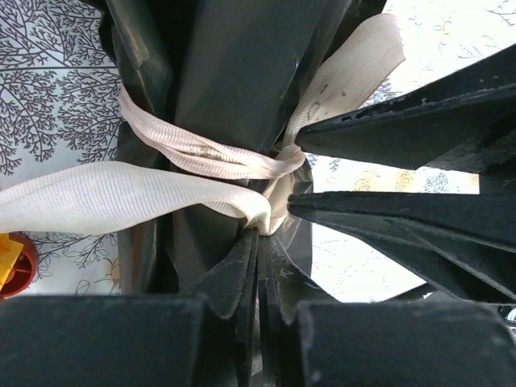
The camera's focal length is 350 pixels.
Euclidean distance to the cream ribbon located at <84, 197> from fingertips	7 cm
